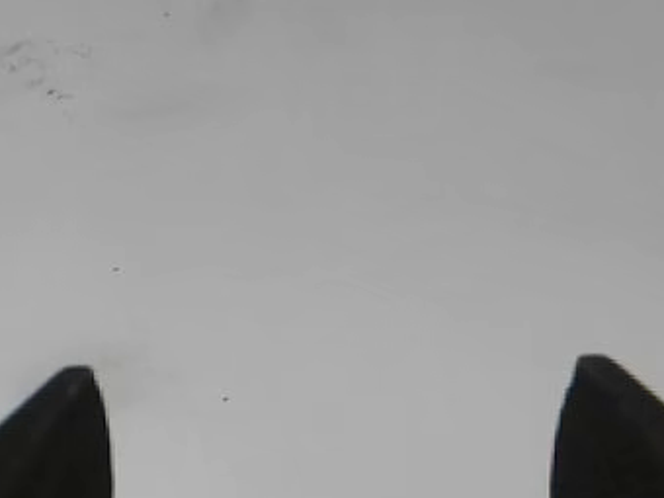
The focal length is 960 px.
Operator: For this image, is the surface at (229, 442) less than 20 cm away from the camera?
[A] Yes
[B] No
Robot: B
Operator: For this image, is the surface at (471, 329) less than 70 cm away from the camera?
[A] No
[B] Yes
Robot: B
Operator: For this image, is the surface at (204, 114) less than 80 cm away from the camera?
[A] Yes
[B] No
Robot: A
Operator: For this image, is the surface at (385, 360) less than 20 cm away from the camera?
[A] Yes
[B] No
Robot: B
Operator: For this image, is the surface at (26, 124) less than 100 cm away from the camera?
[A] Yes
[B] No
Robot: A
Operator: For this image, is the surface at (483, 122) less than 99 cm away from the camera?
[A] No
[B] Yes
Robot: B
